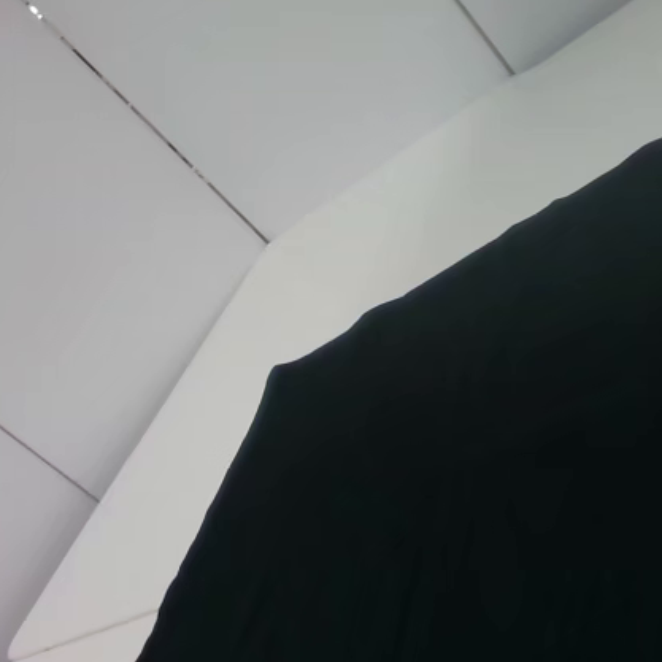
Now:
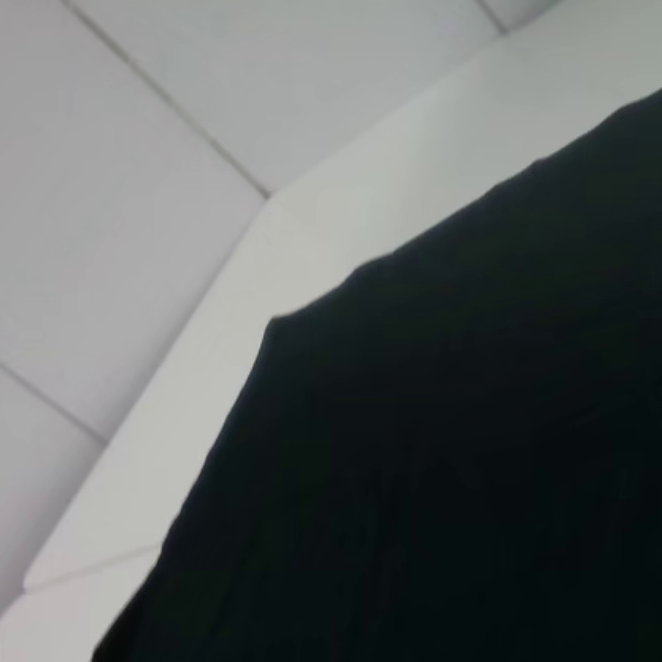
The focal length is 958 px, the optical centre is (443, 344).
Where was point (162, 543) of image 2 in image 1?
[160, 609]
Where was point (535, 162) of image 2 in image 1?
[554, 203]
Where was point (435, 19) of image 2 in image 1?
[441, 62]
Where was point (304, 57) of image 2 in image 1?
[306, 101]
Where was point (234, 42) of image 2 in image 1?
[234, 85]
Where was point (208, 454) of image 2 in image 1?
[209, 512]
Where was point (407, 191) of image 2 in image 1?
[415, 234]
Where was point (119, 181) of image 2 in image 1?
[116, 228]
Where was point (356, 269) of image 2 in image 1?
[365, 314]
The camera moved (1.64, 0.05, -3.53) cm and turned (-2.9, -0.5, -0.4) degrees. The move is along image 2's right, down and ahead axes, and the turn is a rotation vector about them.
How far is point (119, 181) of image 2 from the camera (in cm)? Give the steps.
In image 1: (116, 228)
Lens distortion: small
Without the rotation = (116, 228) rotated by (2.9, 0.5, 0.4) degrees = (124, 177)
Parallax in x = 124 - 119 = 5 px, too small to triangulate
Depth by eye ≈ 107.1 cm
